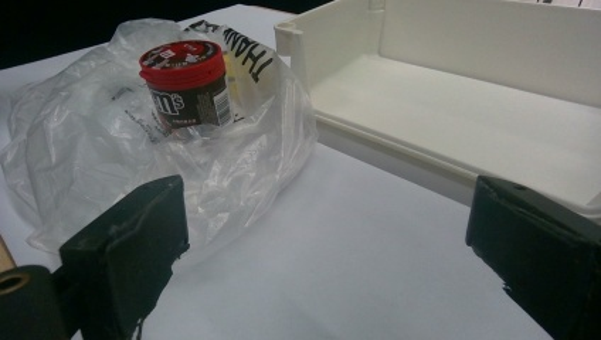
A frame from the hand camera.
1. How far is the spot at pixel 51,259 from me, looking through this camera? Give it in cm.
19.2
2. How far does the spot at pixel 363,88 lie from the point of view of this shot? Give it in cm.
34.3
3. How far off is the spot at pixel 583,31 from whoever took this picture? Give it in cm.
28.4
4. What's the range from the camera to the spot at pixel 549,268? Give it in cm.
6.4
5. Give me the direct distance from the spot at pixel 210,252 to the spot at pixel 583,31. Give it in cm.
37.4
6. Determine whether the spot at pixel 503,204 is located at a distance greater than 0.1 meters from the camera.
no
